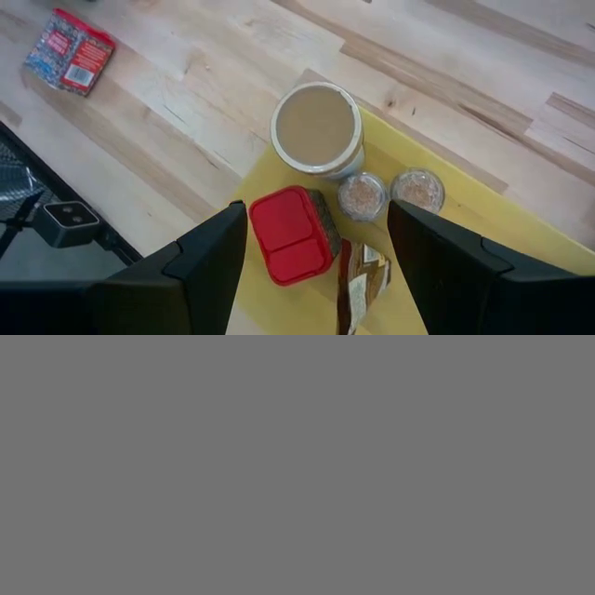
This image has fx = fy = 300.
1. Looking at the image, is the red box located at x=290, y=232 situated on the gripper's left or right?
Left
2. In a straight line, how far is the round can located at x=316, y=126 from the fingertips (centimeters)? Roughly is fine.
9 cm
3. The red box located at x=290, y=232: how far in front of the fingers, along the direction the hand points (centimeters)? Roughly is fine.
9 cm
